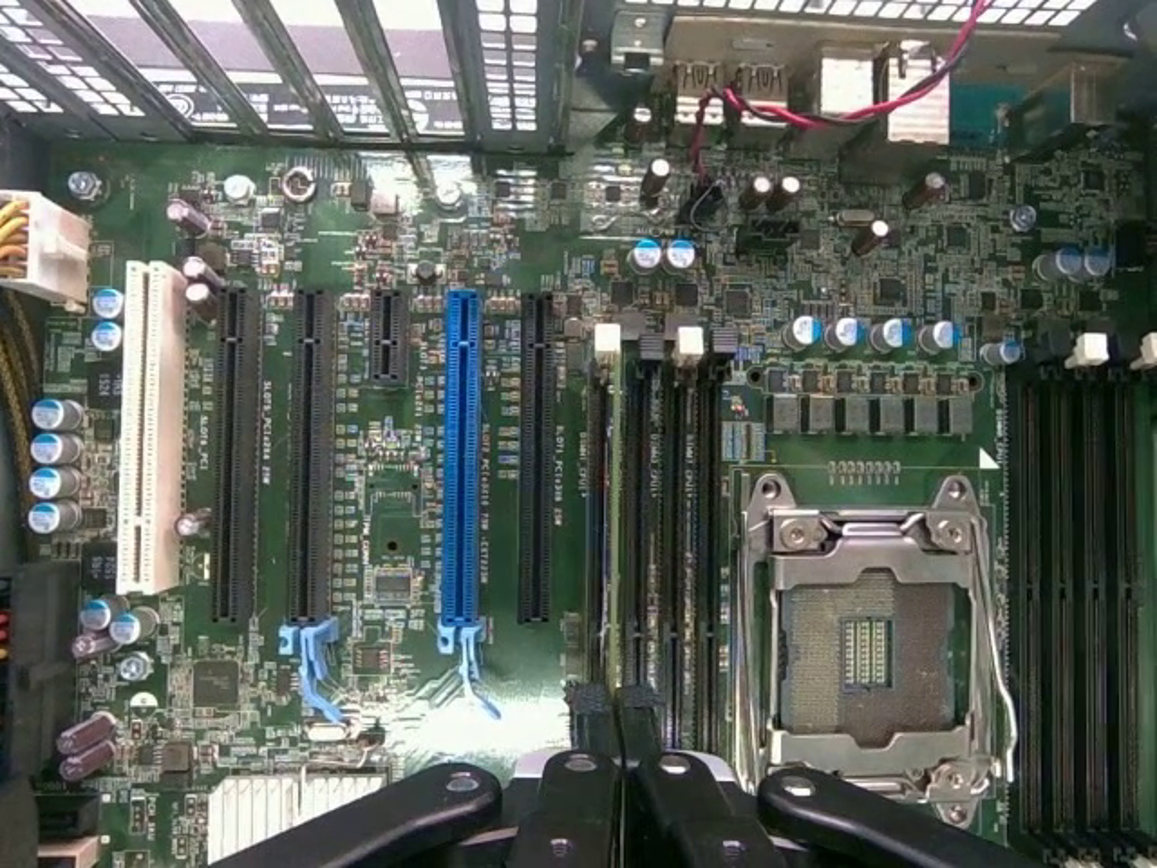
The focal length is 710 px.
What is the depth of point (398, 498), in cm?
19.9
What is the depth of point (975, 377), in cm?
21.1
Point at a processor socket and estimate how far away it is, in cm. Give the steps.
Position in the image: (868, 635)
Edges: (733, 646), (996, 649)
Span in pixels = sqrt((996 - 733)^2 + (649 - 646)^2) = 263 px
Real span: about 7.8 cm
Distance from the camera = focal length * real span / span in pixels = 710 * 7.8 / 263 = 21.1 cm
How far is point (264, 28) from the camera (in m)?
0.148
